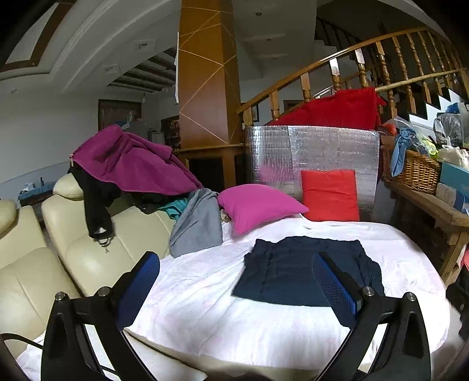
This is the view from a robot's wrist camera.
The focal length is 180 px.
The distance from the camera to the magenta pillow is 847mm.
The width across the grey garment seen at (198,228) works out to 234mm.
